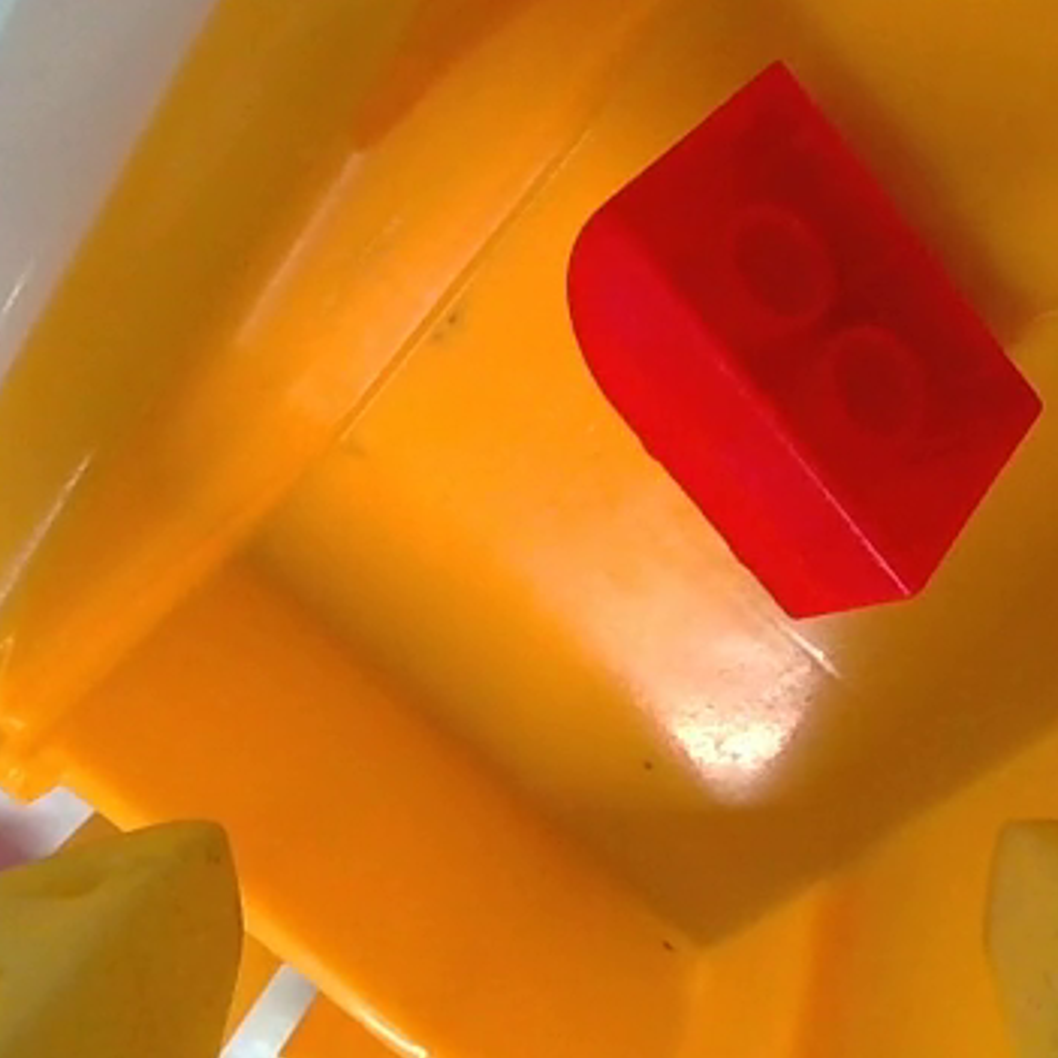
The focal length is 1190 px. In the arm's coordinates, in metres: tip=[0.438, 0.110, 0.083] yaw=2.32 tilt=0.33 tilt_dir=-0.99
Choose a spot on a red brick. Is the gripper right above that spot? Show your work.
Red brick: pixel (803, 342)
Where the gripper would land: (782, 507)
Gap right in the picture ≈ 0.007 m
Gap up in the picture ≈ 0.032 m
Picture right, in the arm's axes = (cos(yaw), sin(yaw)) = (cos(2.32), sin(2.32)) = (-0.681, 0.732)
Picture up, in the arm's axes = (-sin(yaw), cos(yaw)) = (-0.732, -0.681)
Move = gap right × picture right + gap up × picture up = 0.007 × (-0.681, 0.732) + 0.032 × (-0.732, -0.681) = (-0.028, -0.017) m
Goal = tip + move = (0.438, 0.110) + (-0.028, -0.017) = (0.410, 0.093) m
Distance to move = √((-0.028)² + (-0.017)²) = 0.033 m
Lined up (within 0.02 m)? 0.033 ≥ 0.02, so no
